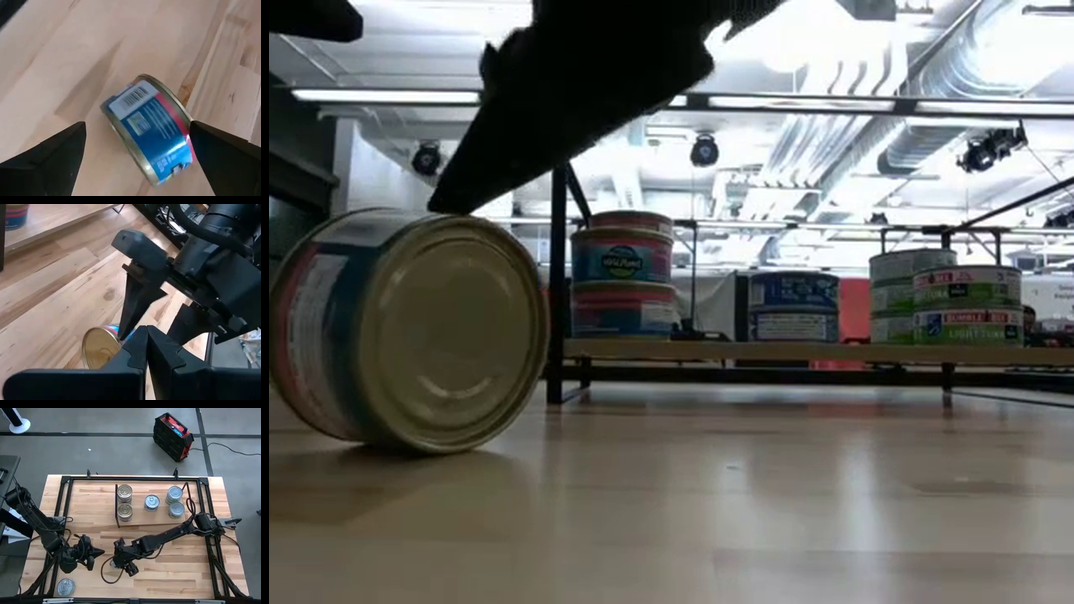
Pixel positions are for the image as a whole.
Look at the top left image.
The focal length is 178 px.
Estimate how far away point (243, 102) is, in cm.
22.0
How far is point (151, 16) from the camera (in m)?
0.231
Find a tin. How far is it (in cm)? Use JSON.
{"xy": [150, 130], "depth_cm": 11.0}
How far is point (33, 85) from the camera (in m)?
0.187
